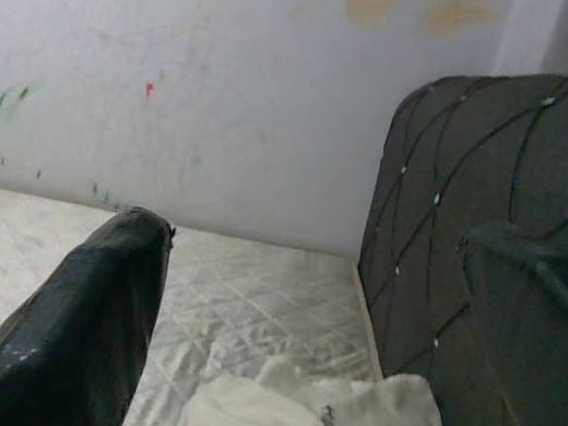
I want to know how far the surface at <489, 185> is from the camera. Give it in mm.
Approximately 543 millimetres.
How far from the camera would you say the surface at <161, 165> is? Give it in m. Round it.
Approximately 1.31 metres.
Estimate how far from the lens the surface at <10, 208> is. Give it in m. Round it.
Around 1.22 metres.
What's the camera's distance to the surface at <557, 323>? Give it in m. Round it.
Depth: 0.07 metres.
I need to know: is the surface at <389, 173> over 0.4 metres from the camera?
Yes.
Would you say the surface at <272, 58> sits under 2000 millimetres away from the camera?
Yes.
